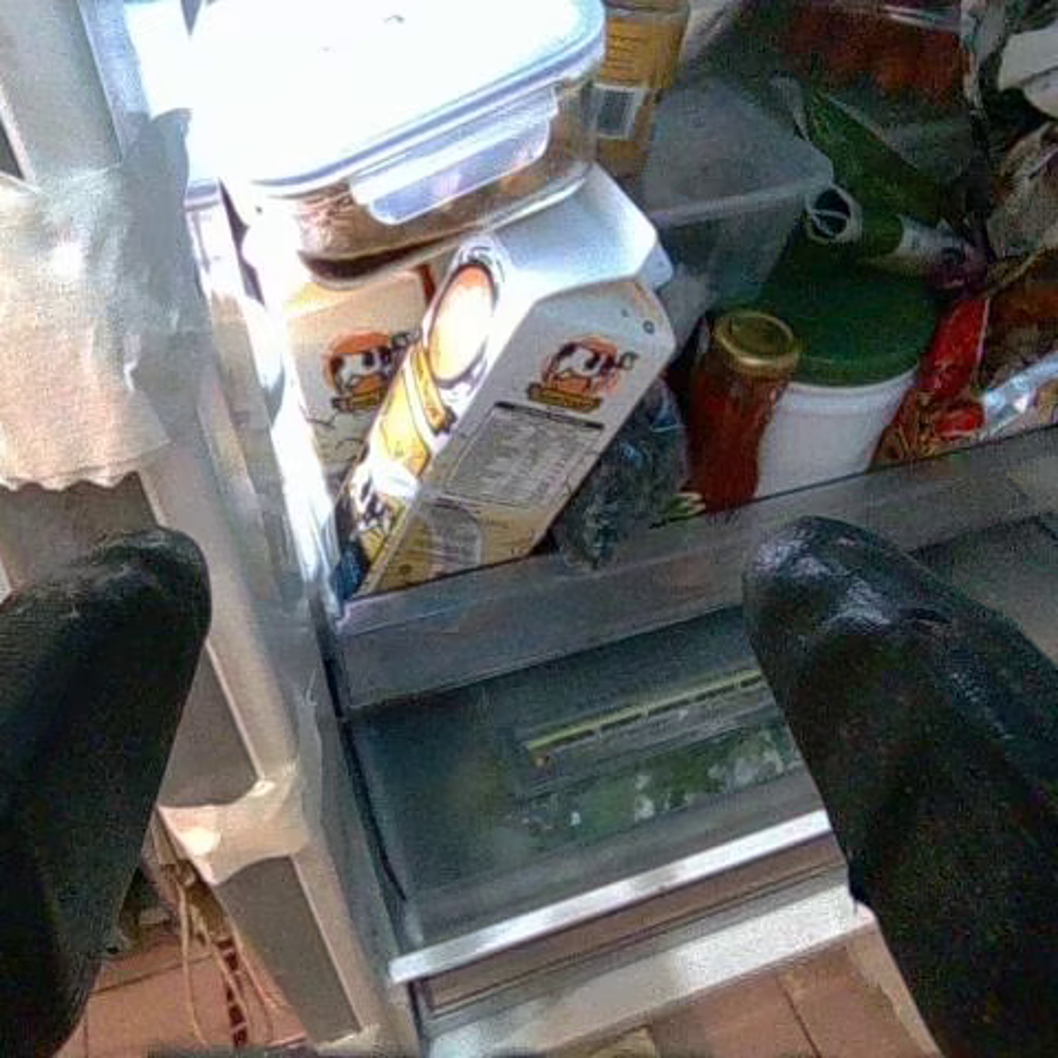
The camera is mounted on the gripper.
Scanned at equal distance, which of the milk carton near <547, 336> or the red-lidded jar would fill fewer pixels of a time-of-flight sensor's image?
the red-lidded jar

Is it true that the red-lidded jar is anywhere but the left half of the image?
yes

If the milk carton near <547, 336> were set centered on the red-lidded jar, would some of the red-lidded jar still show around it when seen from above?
no

